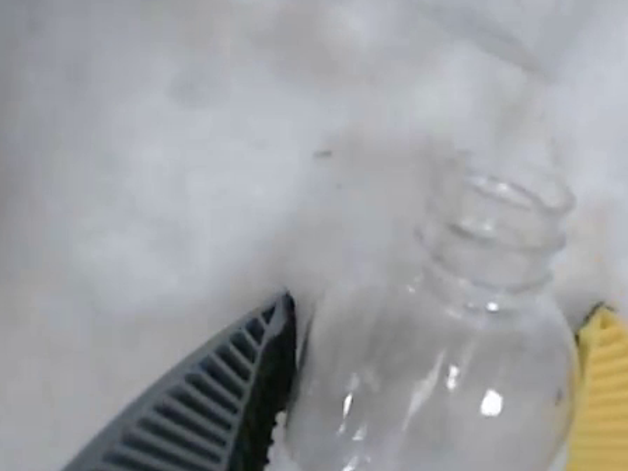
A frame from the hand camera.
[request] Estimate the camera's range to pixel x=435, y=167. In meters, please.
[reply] 0.109 m, roughly.
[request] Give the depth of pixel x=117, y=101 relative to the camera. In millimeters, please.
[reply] About 106 mm.
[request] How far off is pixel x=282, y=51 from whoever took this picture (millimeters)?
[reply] Somewhere near 101 mm.
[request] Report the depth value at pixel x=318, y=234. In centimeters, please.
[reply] Somewhere near 11.6 cm.
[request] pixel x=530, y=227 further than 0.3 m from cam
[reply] no
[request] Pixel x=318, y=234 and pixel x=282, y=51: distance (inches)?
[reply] Roughly 1.3 in in a straight line.
